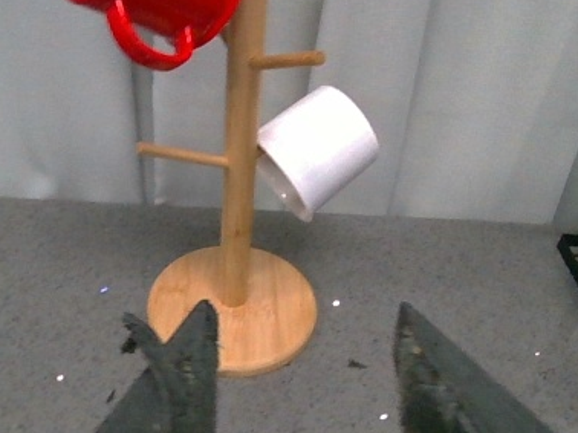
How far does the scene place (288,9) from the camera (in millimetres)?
477

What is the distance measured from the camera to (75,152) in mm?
540

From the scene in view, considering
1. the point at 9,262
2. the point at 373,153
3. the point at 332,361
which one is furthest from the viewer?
the point at 9,262

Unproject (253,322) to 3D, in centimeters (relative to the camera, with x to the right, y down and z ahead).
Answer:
(-2.7, 7.8, 45.2)

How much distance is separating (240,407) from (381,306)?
152 mm

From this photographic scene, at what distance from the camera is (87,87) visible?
0.50 metres

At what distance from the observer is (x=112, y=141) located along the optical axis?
0.54 m

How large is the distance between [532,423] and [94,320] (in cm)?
41.9

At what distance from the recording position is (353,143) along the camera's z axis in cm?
39.9

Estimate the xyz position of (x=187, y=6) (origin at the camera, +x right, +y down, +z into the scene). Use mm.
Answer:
(-48, -98, 282)

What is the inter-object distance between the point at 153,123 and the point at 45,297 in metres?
0.18

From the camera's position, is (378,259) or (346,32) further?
(378,259)

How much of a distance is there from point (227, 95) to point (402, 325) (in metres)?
0.29

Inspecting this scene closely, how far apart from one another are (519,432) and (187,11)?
0.838 feet

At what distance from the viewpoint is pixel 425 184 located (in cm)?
59.0

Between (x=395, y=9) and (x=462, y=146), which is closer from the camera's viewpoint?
(x=395, y=9)

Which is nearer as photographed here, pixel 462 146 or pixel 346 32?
pixel 346 32

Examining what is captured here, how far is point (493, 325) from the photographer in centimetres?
49.7

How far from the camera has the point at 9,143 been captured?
53.8cm

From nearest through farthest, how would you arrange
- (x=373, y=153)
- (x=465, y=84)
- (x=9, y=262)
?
(x=373, y=153) → (x=9, y=262) → (x=465, y=84)

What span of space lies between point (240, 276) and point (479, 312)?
0.20 m

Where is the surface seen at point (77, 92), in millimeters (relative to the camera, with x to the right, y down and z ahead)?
(-180, -106, 505)

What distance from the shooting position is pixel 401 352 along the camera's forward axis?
0.09 metres
